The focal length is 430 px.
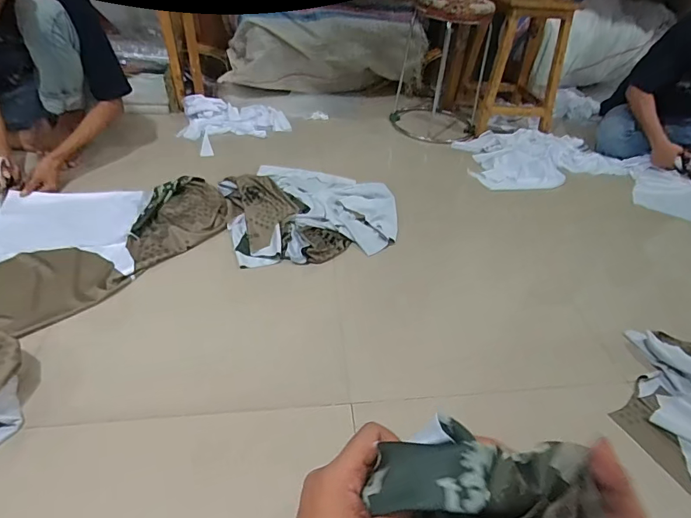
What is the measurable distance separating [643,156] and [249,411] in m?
1.422

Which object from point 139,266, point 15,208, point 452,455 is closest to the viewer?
point 452,455

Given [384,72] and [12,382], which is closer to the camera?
[12,382]

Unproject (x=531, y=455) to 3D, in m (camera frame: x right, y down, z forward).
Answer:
(0.137, 0.144, 0.306)

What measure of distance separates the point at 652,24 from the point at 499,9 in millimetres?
743

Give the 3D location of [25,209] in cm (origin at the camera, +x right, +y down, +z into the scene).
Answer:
(-82.4, -12.8, 115.7)

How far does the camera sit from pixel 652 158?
4.400ft

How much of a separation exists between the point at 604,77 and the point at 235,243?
1670 millimetres

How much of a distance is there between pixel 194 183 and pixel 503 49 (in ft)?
3.535

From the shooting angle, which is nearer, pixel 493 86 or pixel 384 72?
pixel 493 86

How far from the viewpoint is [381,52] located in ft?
5.305

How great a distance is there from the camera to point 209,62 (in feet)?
5.672

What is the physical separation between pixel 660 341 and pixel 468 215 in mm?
744

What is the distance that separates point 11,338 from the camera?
79.0cm

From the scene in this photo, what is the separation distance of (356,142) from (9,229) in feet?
3.629

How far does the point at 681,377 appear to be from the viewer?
2.830 feet

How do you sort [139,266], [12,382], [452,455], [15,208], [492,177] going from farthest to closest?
[492,177] → [15,208] → [139,266] → [12,382] → [452,455]

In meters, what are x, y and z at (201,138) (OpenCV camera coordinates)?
(-0.497, -0.419, 1.520)

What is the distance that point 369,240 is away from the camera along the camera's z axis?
3.765 ft

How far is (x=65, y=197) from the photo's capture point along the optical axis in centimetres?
121.2

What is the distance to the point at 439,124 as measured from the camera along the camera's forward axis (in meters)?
1.583

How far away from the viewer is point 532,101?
165.9 cm
